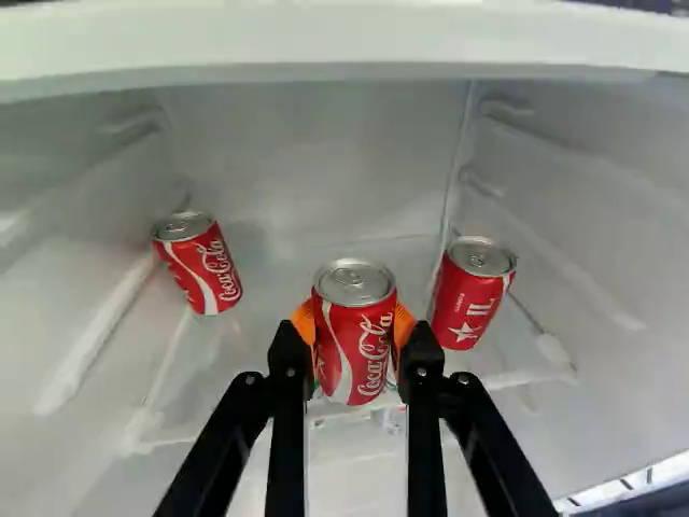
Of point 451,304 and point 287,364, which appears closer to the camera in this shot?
point 287,364

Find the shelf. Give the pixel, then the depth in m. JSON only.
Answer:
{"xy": [253, 312], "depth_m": 0.333}

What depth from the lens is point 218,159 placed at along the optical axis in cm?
35.1

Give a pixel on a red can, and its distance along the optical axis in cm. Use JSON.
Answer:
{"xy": [353, 372], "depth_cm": 18.3}

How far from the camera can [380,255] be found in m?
0.430

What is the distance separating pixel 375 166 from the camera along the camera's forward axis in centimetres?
38.3

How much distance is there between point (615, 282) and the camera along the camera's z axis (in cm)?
19.5

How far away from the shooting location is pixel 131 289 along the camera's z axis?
216 millimetres

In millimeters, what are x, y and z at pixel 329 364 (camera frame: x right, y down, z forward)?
(-17, 67, 183)

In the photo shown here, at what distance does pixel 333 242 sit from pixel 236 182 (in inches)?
6.65

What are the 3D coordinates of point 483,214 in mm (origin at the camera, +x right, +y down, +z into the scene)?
(175, -75, 348)

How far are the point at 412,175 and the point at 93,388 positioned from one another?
417 millimetres

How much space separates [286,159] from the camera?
365 millimetres

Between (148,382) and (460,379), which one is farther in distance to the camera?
(148,382)

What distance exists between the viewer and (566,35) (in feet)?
0.257

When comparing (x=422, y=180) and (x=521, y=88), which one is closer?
(x=521, y=88)

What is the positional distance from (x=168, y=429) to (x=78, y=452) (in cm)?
5.9

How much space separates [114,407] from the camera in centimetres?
18.7

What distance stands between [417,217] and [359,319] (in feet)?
1.031
